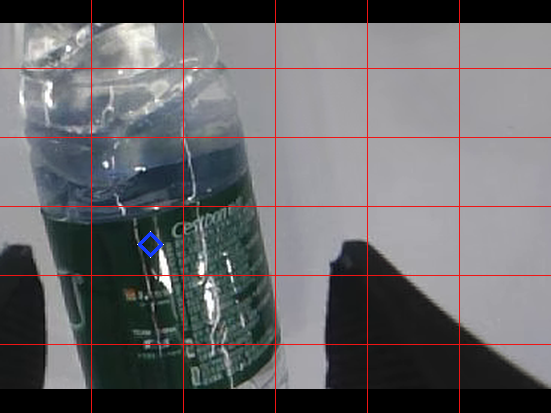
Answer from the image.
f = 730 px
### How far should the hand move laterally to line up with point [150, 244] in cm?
0.8 to the left

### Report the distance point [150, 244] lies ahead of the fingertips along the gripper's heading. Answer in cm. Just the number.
5.6

